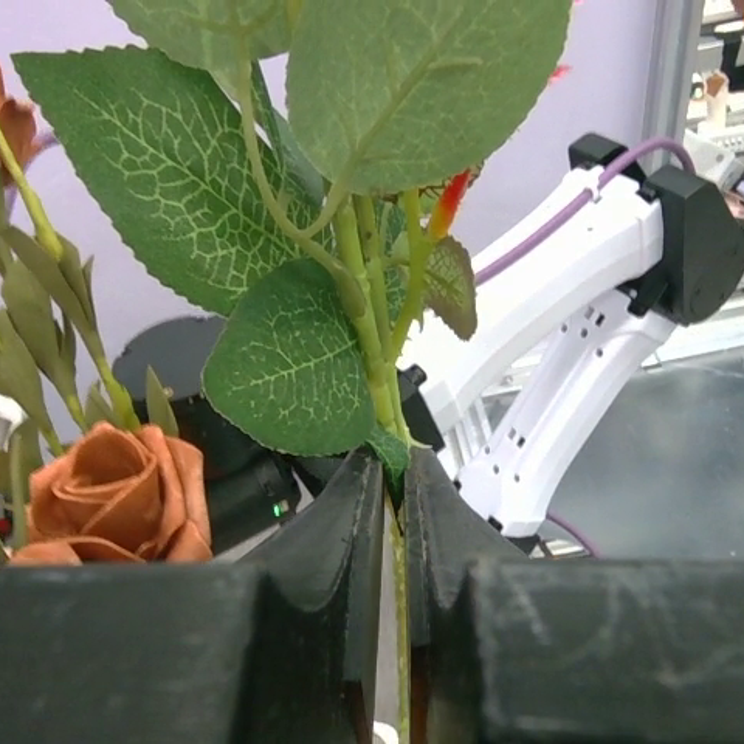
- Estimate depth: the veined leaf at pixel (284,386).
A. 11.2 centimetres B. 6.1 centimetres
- A.
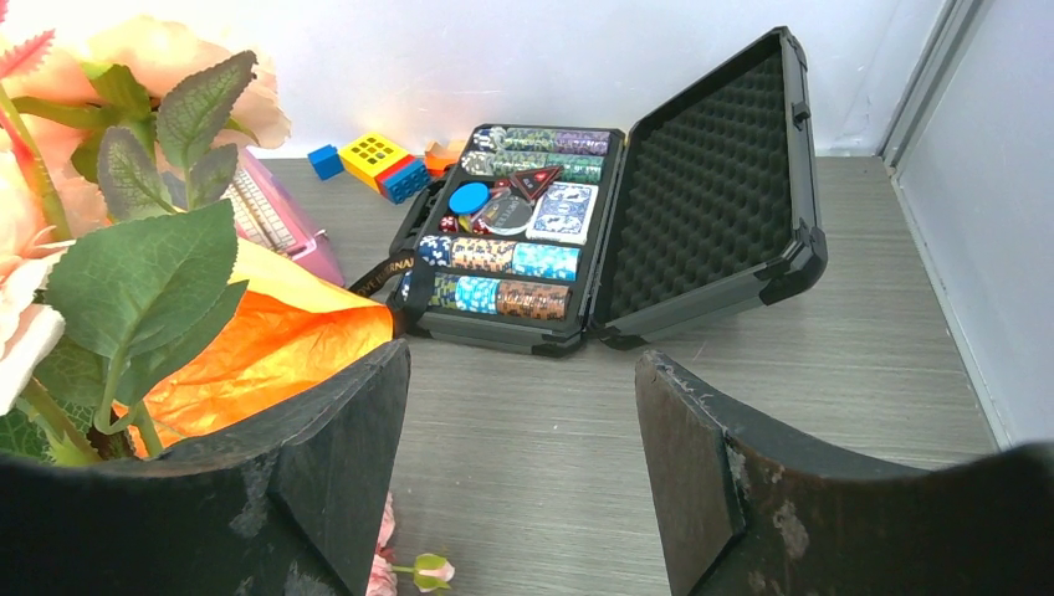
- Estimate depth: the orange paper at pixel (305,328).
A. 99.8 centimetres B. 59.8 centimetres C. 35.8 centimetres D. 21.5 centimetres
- B.
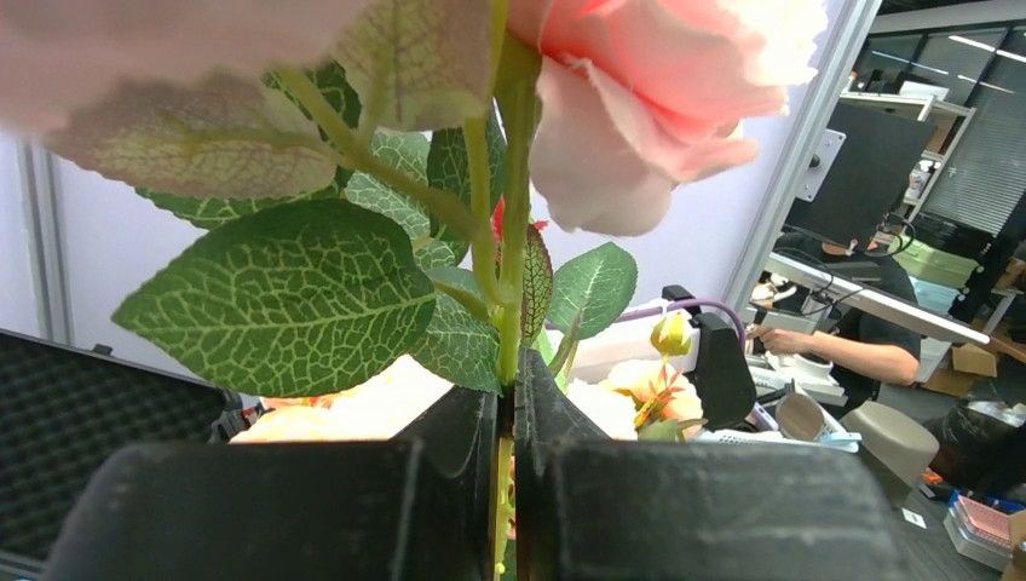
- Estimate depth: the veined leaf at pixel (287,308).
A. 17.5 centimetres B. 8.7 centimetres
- B.
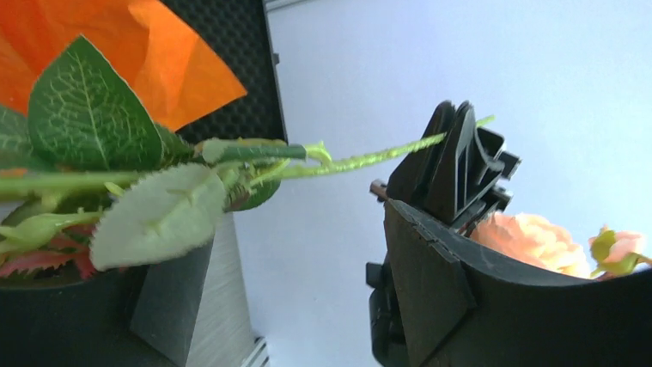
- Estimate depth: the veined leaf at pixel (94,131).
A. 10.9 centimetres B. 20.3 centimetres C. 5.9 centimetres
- A.
